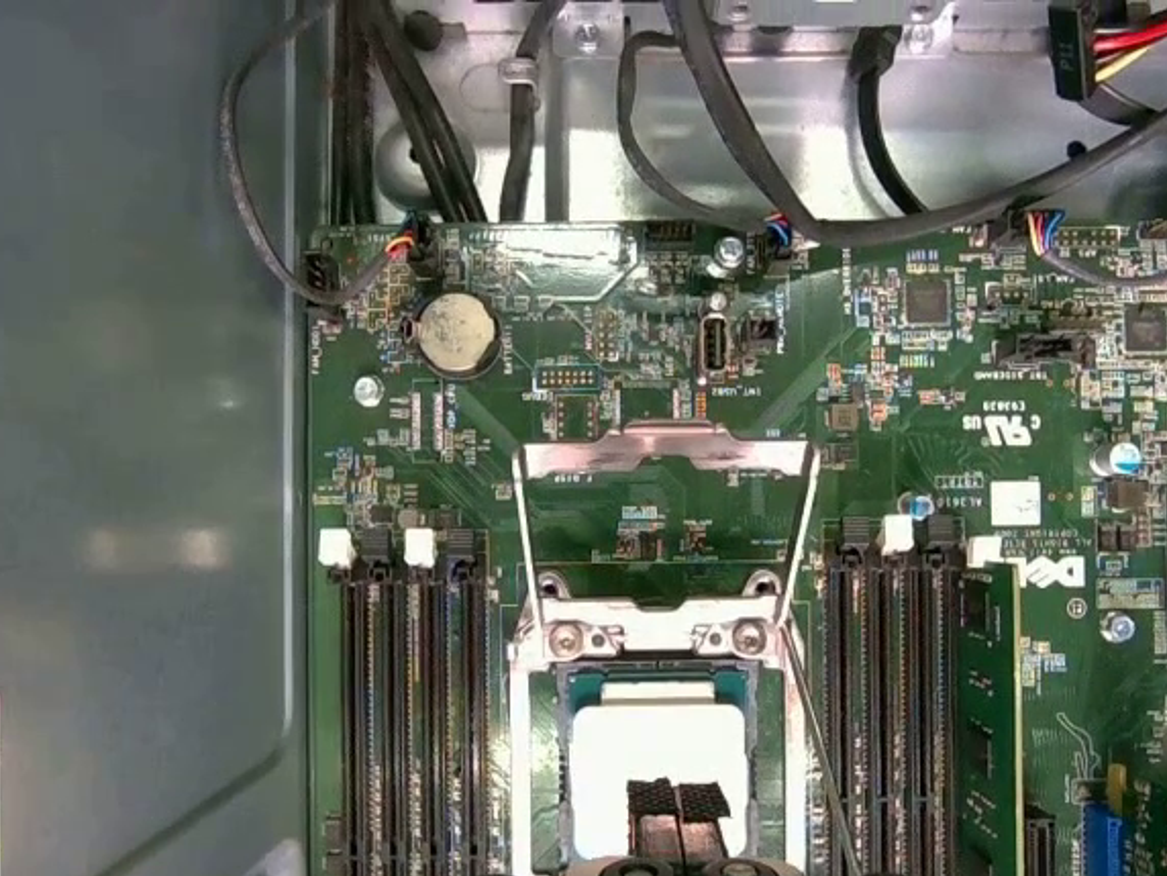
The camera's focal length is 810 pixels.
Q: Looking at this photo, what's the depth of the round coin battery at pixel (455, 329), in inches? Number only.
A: 8.1
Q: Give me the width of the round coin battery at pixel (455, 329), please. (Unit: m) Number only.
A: 0.020
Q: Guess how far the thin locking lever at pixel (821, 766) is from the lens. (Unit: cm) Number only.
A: 20.5
